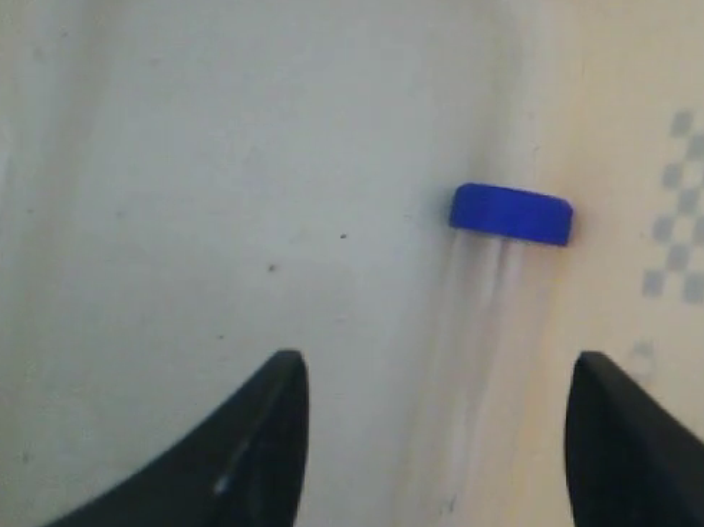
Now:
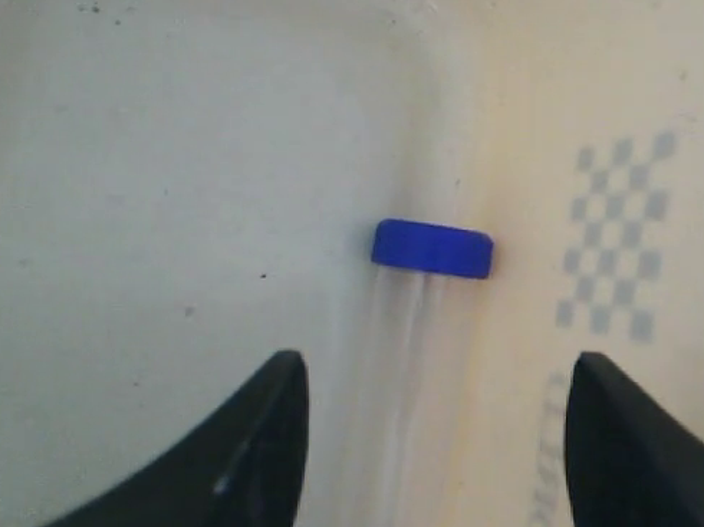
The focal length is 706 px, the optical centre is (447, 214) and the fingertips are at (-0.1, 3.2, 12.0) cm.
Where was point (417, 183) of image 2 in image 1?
[496, 146]
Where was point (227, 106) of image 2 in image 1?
[311, 64]
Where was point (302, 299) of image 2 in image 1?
[379, 262]
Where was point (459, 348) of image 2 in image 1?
[534, 316]
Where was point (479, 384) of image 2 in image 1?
[557, 351]
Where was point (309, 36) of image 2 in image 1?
out of view
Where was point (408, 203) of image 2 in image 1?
[486, 167]
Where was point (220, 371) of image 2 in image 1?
[299, 330]
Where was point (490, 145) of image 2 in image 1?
[573, 109]
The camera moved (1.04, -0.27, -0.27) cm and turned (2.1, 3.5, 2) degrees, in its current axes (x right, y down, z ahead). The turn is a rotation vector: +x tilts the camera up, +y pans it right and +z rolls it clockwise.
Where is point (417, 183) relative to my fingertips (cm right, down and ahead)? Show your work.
In image 1: (496, 146)
Lens distortion: small
Without the rotation = (496, 146) rotated by (-2.1, -3.5, -2) degrees = (451, 171)
Shift in x = 451 - 417 = 34 px
Pixels from centre = 451 - 447 = 4 px
Depth = (focal length * move right - pixels from centre * move ahead) / shift = (706 * 1.04 - 4 * (-0.27)) / 34 = (734.24 - (-1.08)) / 34 = 735.32 / 34 = 21.6 cm
Right of the camera = (x - centre x) * depth / focal length = (417 - 447) * 21.6 / 706 = -0.9 cm
Down from the camera = (y - centre y) * depth / focal length = (183 - 214) * 21.6 / 706 = -0.9 cm
Offset = (right, down, depth) - fingertips = (-0.9, -0.9, 21.6) - (-0.1, 3.2, 12.0) = (-0.8, -4.1, 9.6) cm
Between the fingers? no
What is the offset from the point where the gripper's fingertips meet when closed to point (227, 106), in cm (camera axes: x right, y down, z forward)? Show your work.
In image 1: (311, 64)
Lens distortion: small
Without the rotation = (311, 64) rotated by (-2.1, -3.5, -2) degrees = (262, 95)
Shift in x = 262 - 227 = 35 px
Pixels from centre = 262 - 447 = -185 px
Depth = (focal length * move right - pixels from centre * move ahead) / shift = (706 * 1.04 - (-185) * (-0.27)) / 35 = (734.24 - 49.95) / 35 = 684.29 / 35 = 19.6 cm
Right of the camera = (x - centre x) * depth / focal length = (227 - 447) * 19.6 / 706 = -6.1 cm
Down from the camera = (y - centre y) * depth / focal length = (106 - 214) * 19.6 / 706 = -3.0 cm
Offset = (right, down, depth) - fingertips = (-6.1, -3.0, 19.6) - (-0.1, 3.2, 12.0) = (-6.0, -6.2, 7.6) cm
Between the fingers? no
